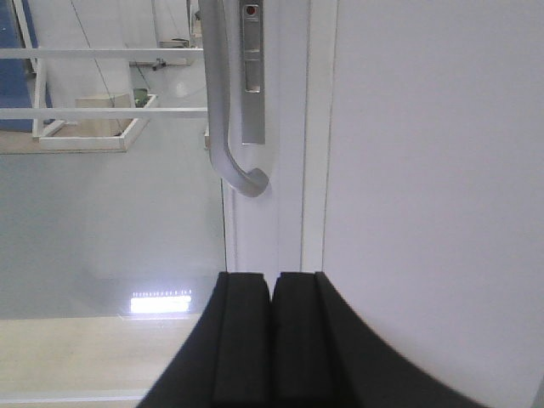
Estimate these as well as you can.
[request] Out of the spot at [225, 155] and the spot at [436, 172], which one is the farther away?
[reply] I think the spot at [436, 172].
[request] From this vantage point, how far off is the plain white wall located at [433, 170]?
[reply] 56.4 centimetres.
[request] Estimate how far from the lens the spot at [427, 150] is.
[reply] Maybe 55.0 centimetres.
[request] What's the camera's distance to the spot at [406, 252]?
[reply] 62.2 centimetres or so.
